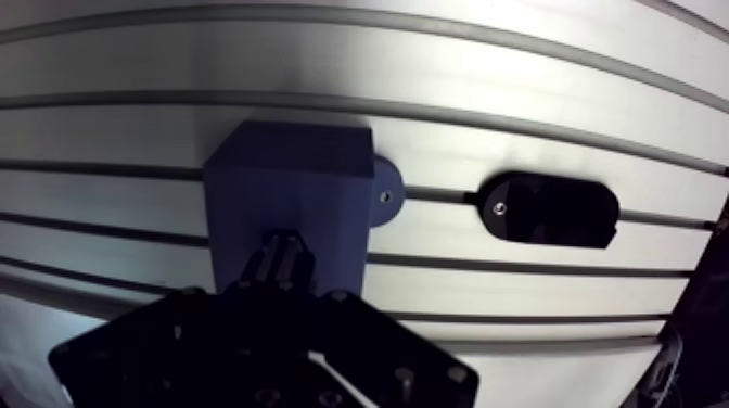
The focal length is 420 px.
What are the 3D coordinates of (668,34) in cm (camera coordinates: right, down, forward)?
(19.8, -11.6, 19.3)

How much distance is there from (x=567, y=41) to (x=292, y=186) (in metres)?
0.174

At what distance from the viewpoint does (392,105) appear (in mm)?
230

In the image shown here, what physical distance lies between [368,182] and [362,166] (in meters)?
0.012

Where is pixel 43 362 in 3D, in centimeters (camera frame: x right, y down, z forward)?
(-34.5, 16.1, 33.5)

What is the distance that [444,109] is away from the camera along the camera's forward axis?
0.757 ft

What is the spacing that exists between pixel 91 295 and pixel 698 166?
0.509 metres

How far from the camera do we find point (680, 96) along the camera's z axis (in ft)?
0.700

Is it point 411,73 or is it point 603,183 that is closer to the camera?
point 411,73

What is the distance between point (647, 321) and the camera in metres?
0.311

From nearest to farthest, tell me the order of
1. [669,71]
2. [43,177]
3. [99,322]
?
[669,71]
[43,177]
[99,322]

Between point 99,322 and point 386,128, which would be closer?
point 386,128

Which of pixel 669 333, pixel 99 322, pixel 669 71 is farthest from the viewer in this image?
pixel 669 333

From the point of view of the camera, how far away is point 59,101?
0.223 meters

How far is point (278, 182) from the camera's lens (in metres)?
0.172

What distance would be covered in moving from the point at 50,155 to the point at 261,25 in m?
0.183

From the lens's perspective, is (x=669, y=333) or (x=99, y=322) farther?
(x=669, y=333)

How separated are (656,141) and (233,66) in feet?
0.906

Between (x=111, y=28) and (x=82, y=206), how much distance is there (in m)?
0.132

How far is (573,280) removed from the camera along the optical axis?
0.284m

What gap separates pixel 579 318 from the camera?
0.310 m

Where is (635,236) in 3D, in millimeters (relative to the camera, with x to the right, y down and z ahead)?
(208, 16, 265)

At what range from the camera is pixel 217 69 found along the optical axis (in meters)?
0.214
